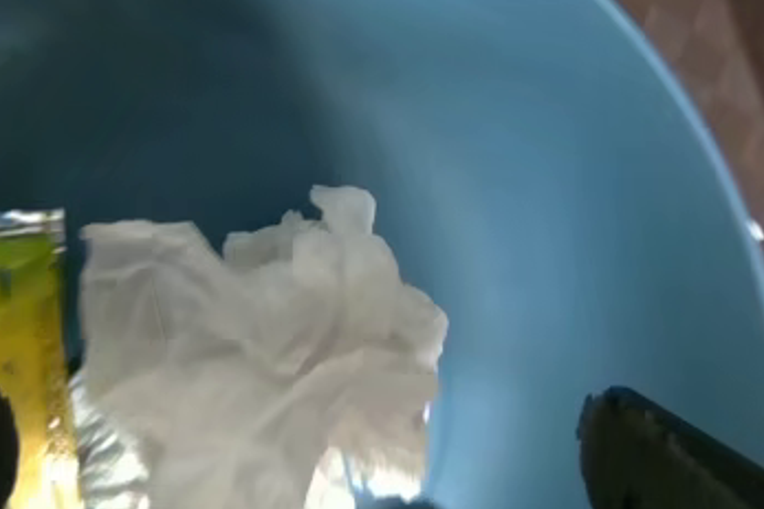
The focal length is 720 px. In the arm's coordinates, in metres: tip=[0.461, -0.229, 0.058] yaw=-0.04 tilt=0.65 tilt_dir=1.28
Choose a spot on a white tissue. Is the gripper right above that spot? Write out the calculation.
White tissue: at (265, 347)
Going straight down, the gripper lands at: (260, 396)
Error right in the image ≈ 0.001 m
Error up in the image ≈ 0.008 m
Image right, in the arm's axes = (cos(yaw), sin(yaw)) = (cos(-0.04), sin(-0.04)) = (0.999, -0.040)
Image up, in the arm's axes = (-sin(yaw), cos(yaw)) = (0.040, 0.999)
Move = error right × image right + error up × image up = 0.001 × (0.999, -0.040) + 0.008 × (0.040, 0.999) = (0.001, 0.008) m
New position = tip + move = (0.461, -0.229) + (0.001, 0.008) = (0.462, -0.221) m
Length of the move = √(0.001² + 0.008²) = 0.008 m
Lined up (within 0.02 m)? 0.008 < 0.02, so yes
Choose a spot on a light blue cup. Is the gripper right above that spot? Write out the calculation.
Light blue cup: at (133, 5)
Going straight down, the gripper lands at: (260, 396)
Error right in the image ≈ -0.026 m
Error up in the image ≈ 0.076 m
Image right, in the arm's axes = (cos(yaw), sin(yaw)) = (cos(-0.04), sin(-0.04)) = (0.999, -0.040)
Image up, in the arm's axes = (-sin(yaw), cos(yaw)) = (0.040, 0.999)
Move = error right × image right + error up × image up = -0.026 × (0.999, -0.040) + 0.076 × (0.040, 0.999) = (-0.023, 0.077) m
New position = tip + move = (0.461, -0.229) + (-0.023, 0.077) = (0.438, -0.152) m
Length of the move = √((-0.023)² + 0.077²) = 0.080 m
Lined up (within 0.02 m)? 0.080 ≥ 0.02, so no
